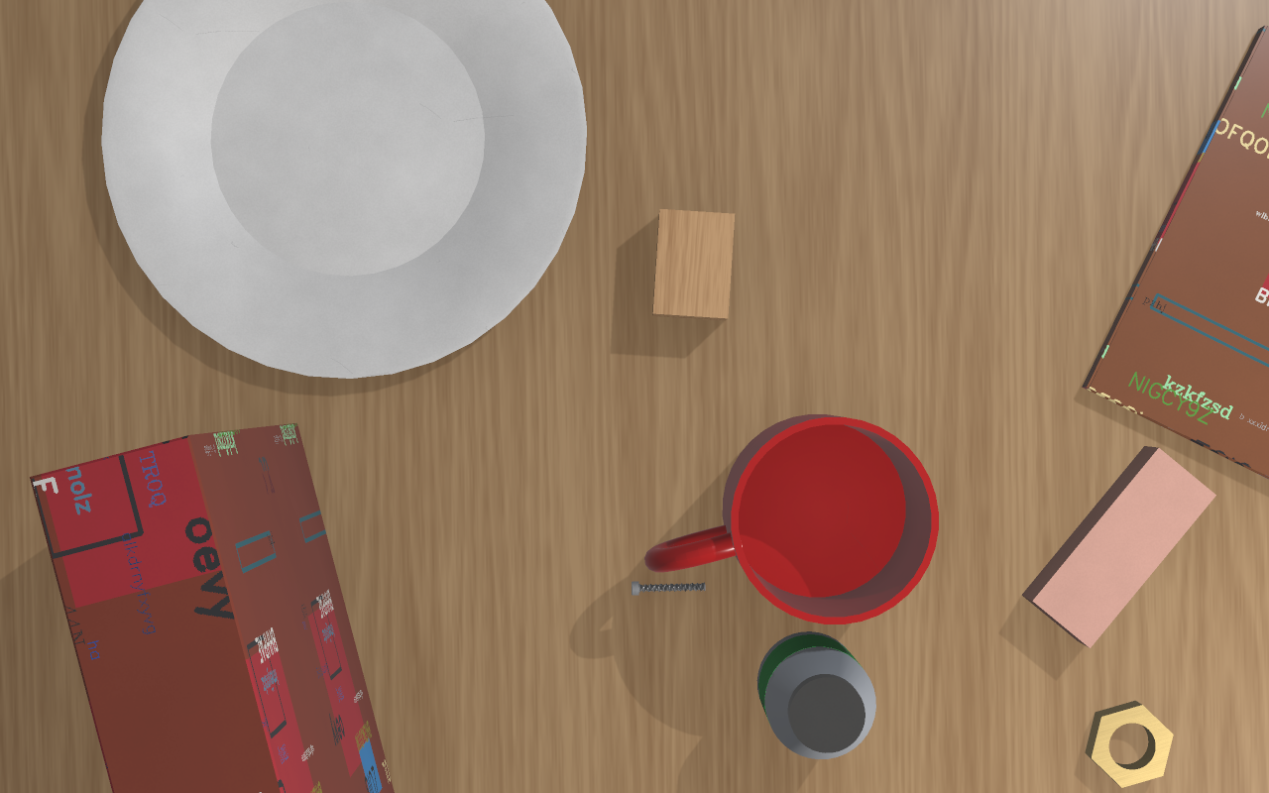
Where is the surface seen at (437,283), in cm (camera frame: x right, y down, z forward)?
(-8.5, -4.9, 118.7)

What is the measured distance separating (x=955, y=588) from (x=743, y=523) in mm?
97

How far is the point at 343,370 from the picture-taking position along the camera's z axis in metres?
1.179

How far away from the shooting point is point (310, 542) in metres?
1.137

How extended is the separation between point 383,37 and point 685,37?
13.2 cm

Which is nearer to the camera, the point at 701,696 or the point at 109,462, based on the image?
the point at 109,462

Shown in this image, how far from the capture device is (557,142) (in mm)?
1181

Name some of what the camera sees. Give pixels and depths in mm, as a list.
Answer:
- block (693,265): 1156 mm

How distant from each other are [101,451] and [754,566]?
29.0 centimetres

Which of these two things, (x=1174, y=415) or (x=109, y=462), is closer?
(x=109, y=462)

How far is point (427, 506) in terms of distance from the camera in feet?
3.928

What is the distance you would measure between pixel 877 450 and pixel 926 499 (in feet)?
0.313

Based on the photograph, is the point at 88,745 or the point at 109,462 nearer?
the point at 109,462

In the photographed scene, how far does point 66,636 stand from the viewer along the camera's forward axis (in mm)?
1197

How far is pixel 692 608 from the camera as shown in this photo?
3.929ft

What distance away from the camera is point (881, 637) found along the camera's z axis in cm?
119.7

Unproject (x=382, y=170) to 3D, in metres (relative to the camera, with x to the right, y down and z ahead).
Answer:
(-0.110, -0.098, 1.193)

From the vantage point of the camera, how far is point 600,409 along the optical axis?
47.13 inches
